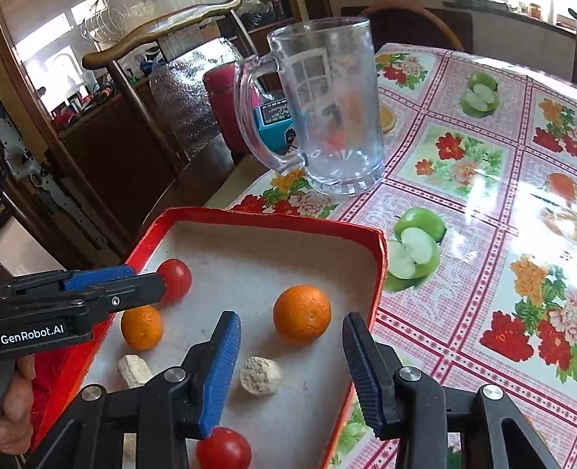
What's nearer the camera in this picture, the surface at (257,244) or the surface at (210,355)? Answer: The surface at (210,355)
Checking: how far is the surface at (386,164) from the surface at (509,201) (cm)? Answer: 13.0 centimetres
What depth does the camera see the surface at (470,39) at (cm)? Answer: 100.0 centimetres
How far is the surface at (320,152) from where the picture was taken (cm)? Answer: 24.0 centimetres
